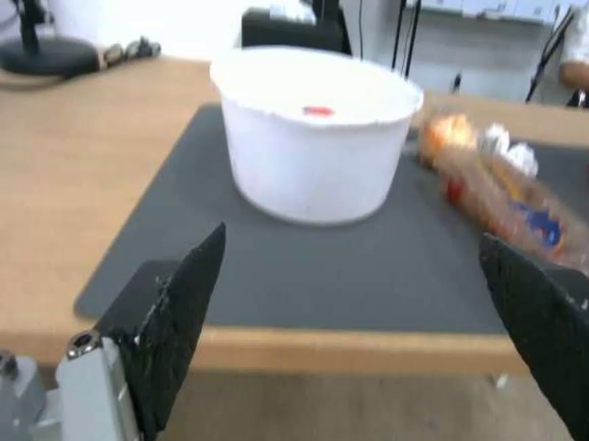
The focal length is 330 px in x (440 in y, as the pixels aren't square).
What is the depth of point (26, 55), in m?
0.57
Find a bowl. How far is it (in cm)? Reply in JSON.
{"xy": [316, 133], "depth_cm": 29.4}
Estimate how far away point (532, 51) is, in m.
2.84
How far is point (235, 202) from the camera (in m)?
0.37
